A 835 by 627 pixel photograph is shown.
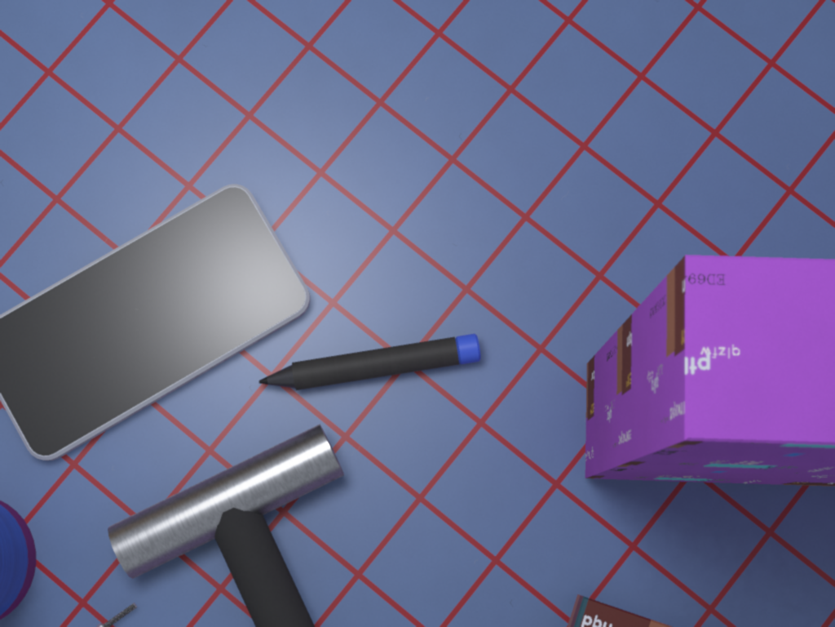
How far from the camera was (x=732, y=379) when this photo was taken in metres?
0.428

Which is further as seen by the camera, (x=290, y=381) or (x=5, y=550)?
(x=290, y=381)

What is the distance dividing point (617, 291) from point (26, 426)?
294mm

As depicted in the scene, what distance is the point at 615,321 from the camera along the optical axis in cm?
70.9

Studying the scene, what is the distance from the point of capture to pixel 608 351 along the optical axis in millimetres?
618

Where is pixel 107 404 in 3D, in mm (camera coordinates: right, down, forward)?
(-149, 44, 696)

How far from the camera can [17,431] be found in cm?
70.2

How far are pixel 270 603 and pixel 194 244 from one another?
6.98 inches

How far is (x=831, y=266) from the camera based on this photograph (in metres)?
0.433

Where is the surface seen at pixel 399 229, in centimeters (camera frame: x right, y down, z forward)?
(-0.9, -4.1, 71.6)

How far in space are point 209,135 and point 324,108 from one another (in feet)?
0.192

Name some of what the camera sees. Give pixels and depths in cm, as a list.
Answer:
- hammer (236,524): 67.0 cm
- phone (144,321): 70.2 cm

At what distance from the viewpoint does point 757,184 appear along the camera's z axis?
719 mm

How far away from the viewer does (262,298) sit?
0.703 metres

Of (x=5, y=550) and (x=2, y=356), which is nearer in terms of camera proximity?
(x=5, y=550)

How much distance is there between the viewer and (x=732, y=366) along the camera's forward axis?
0.429 m

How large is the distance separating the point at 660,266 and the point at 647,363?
0.214 metres
